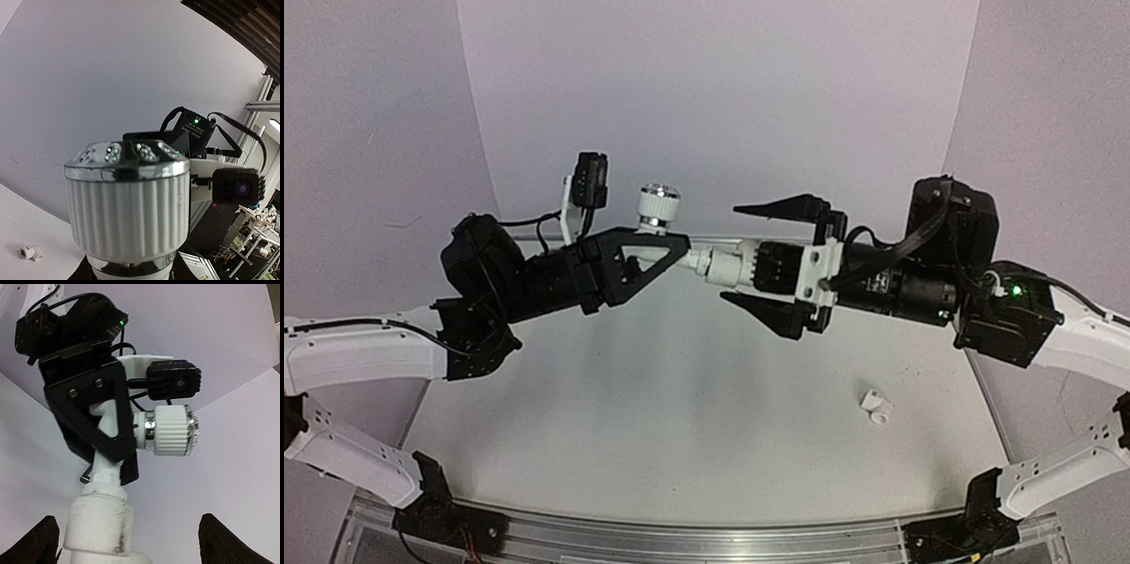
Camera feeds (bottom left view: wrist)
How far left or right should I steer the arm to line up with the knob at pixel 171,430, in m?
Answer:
0.026 m right
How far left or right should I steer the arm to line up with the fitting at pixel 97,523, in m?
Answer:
0.017 m left
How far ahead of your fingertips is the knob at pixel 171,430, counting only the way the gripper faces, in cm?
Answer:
about 5.3 cm
